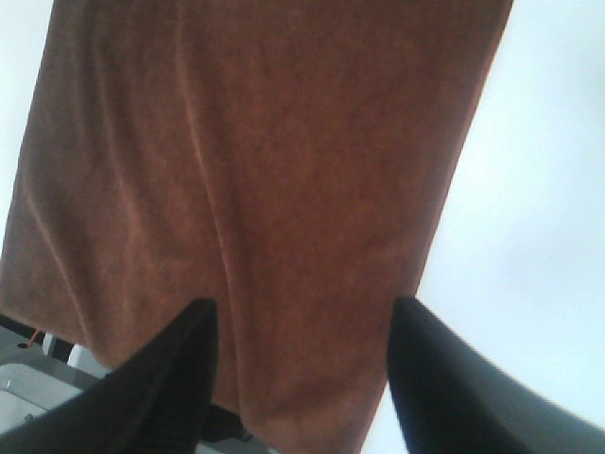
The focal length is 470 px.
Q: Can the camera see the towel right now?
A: yes
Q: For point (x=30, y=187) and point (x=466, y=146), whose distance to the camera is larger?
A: point (x=30, y=187)
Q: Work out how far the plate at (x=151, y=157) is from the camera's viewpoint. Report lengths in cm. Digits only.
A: can't see any plate
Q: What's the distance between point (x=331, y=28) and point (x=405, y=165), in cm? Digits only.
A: 10.4
